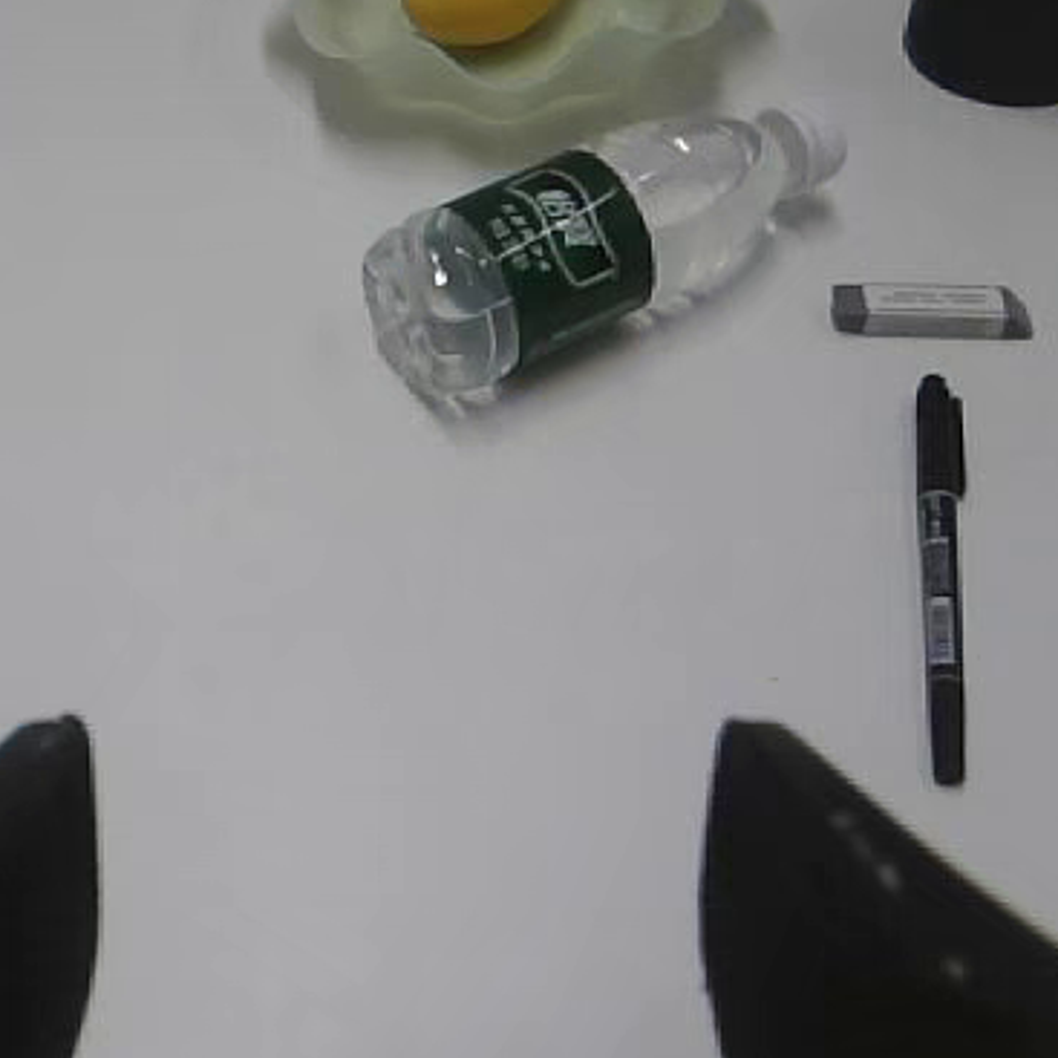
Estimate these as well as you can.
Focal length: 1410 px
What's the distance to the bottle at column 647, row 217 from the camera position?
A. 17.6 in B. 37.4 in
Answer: A.
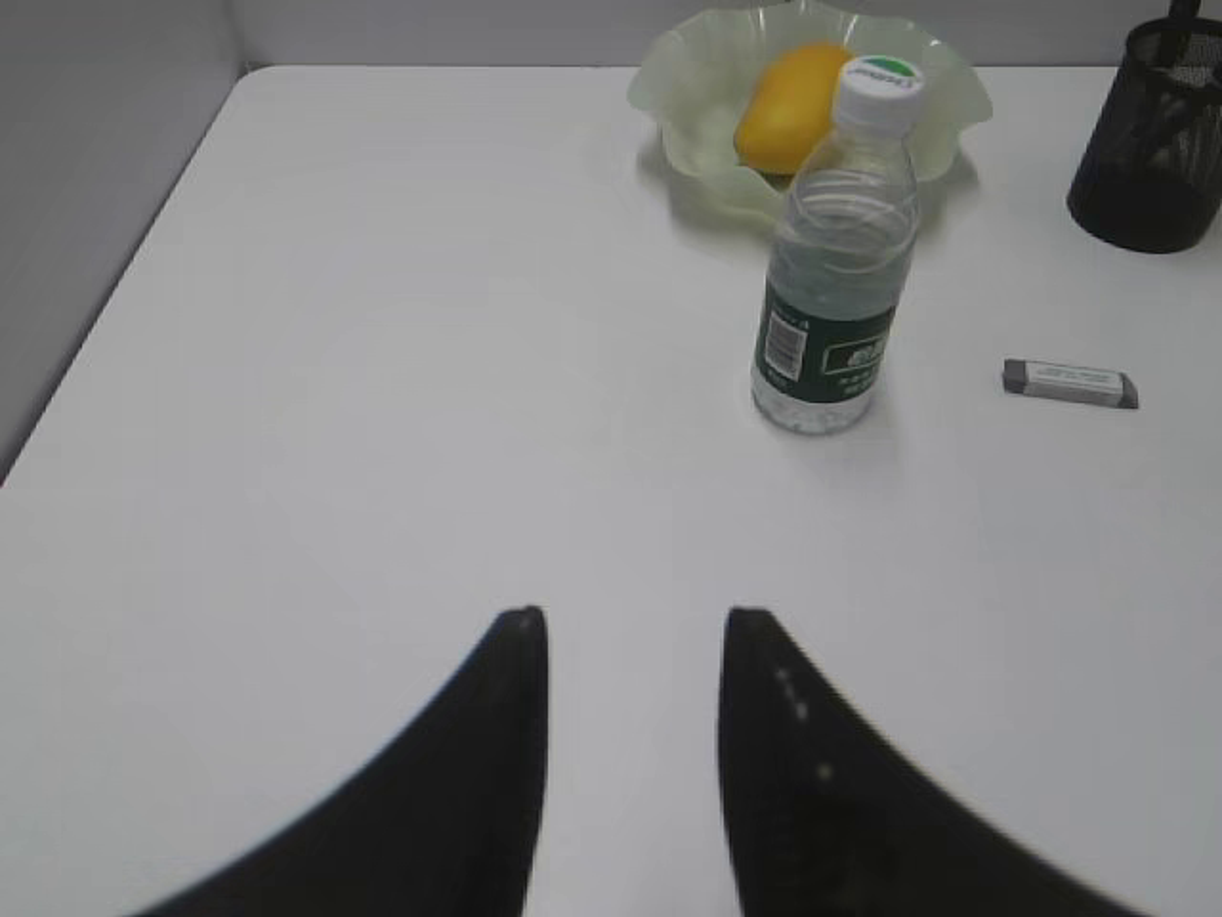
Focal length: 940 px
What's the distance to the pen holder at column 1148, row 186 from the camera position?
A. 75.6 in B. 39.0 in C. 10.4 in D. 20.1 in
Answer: D.
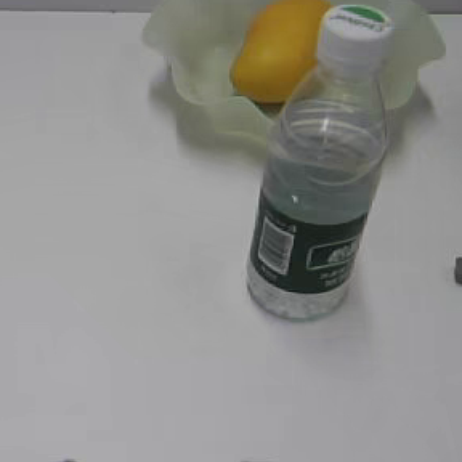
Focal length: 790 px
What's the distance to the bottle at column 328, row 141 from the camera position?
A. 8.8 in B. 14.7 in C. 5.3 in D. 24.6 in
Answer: B.
